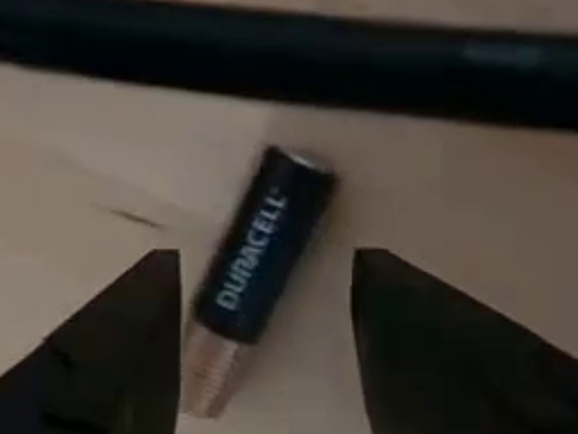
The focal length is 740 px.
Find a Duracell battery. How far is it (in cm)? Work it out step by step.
Location: (282, 209)
Opposite edges: (208, 266), (278, 300)
Span in pixels = sqrt((278 - 208)**2 + (300 - 266)**2) = 78 px
True span ~ 1.3 cm
Depth = focal length * true span / span in pixels = 740 * 1.3 / 78 = 12.3 cm
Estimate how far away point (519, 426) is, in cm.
6.1
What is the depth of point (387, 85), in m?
0.121
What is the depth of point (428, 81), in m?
0.118
